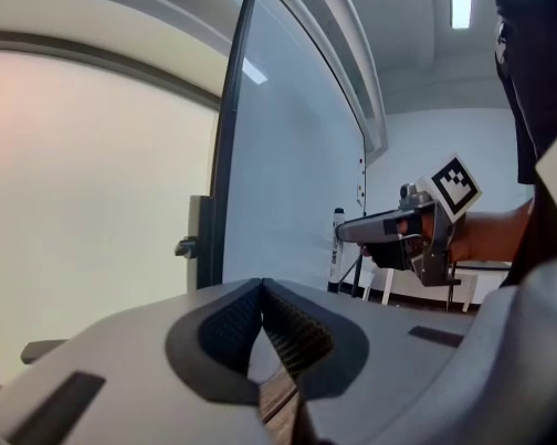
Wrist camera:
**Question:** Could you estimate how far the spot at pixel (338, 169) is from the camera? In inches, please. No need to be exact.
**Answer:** 22

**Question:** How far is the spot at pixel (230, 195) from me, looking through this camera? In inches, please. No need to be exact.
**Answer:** 8

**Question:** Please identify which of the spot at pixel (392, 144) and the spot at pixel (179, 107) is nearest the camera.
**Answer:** spot at pixel (179, 107)

